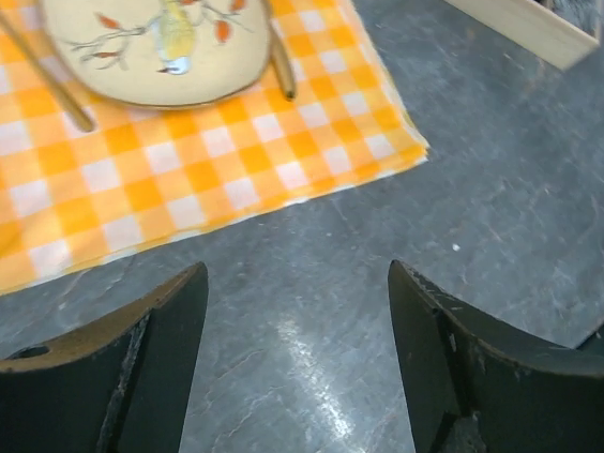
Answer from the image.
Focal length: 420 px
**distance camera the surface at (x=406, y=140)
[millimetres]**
425 mm

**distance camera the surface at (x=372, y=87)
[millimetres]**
440 mm

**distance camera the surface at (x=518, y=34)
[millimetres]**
533 mm

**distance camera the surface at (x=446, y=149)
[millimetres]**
454 mm

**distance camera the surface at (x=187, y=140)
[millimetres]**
360 mm

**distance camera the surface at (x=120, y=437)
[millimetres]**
77 mm

